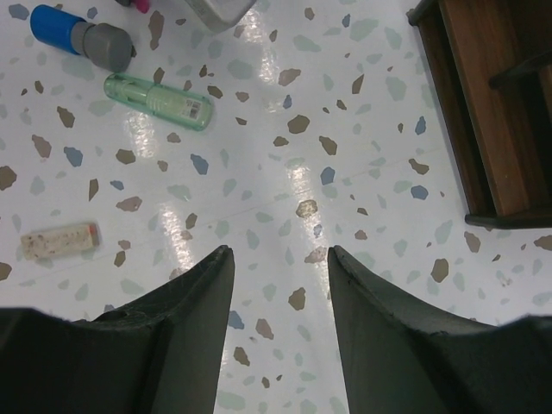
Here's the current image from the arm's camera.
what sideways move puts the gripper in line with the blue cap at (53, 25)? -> Left: 7 inches
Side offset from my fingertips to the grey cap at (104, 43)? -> Left: 5 inches
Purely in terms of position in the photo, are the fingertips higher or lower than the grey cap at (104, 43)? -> Lower
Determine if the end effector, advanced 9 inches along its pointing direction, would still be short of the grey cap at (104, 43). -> No
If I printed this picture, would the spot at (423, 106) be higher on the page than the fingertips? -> Yes
